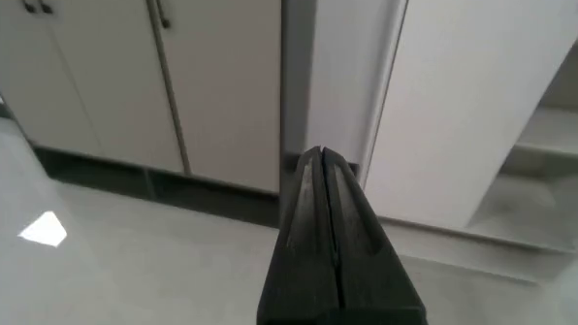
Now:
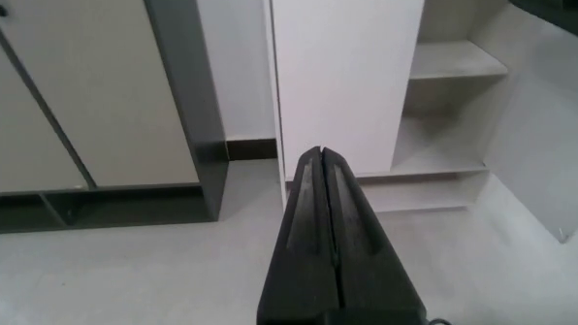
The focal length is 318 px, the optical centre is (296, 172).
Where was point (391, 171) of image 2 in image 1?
[465, 228]
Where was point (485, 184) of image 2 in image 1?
[567, 267]
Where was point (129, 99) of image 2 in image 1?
[241, 111]
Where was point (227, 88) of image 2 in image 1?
[321, 107]
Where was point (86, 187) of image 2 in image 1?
[182, 173]
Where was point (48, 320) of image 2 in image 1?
[130, 278]
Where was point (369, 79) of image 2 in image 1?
[471, 142]
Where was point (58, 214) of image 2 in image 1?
[153, 188]
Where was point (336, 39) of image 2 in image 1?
[449, 100]
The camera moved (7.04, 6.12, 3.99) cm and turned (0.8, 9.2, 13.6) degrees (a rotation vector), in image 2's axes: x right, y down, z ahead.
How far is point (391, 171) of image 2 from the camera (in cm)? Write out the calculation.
Match in image 1: (465, 228)
Lens distortion: small
With the camera's turn undone = (465, 228) rotated by (-0.8, -9.2, -13.6) degrees = (413, 196)
Disparity in y = 196 − 171 = 25 px
Pixels from centre = 196 − 172 = 24 px
Depth = (focal length × move down − pixels from centre × move ahead) / disparity = (318 × 6.12 − 24 × 3.99) / 25 = (1946.16 − 95.76) / 25 = 1850.4 / 25 = 74.0 cm
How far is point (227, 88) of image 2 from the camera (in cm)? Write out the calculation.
Match in image 1: (321, 107)
Lens distortion: small
With the camera's turn undone = (321, 107) rotated by (-0.8, -9.2, -13.6) degrees = (255, 113)
Disparity in x = 255 − 227 = 28 px
Pixels from centre = 255 − 296 = -41 px
Depth = (focal length × move right − pixels from centre × move ahead) / disparity = (318 × 7.04 − (-41) × 3.99) / 28 = (2238.72 − (-163.59)) / 28 = 2402.31 / 28 = 85.8 cm
